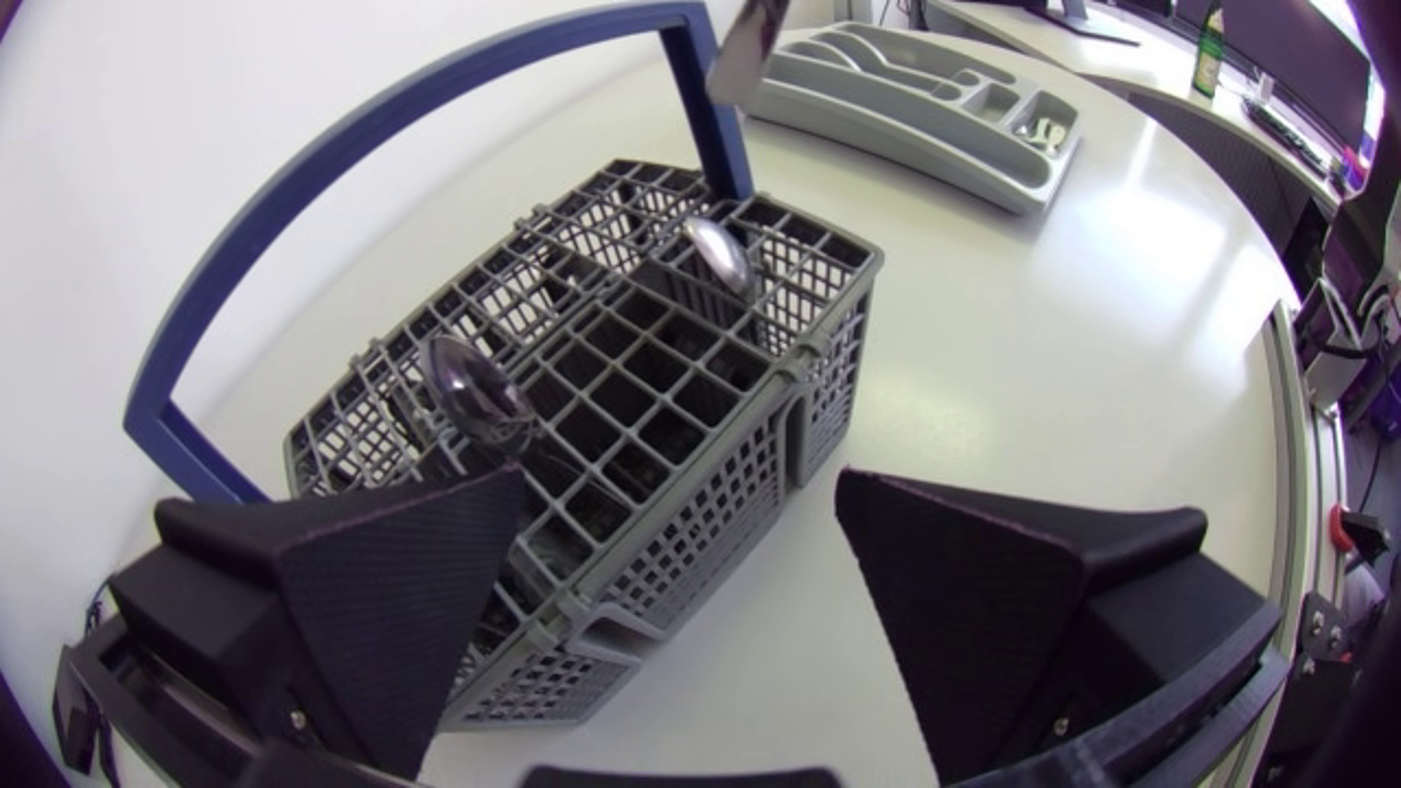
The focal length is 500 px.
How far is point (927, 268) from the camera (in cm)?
31.6
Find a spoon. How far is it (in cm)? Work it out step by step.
Position in the image: (723, 252)
Opposite edges: (691, 217), (754, 290)
Size in the image = √((754 - 691)² + (290 - 217)²) = 96 px
True size ≈ 3.0 cm
Distance = focal length × true size / size in the image = 500 × 3.0 / 96 = 15.6 cm
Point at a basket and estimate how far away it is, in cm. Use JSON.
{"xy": [688, 384], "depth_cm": 14.5}
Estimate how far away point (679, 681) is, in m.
0.189
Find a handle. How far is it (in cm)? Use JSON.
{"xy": [616, 22], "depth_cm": 11.7}
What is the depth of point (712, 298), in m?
0.163
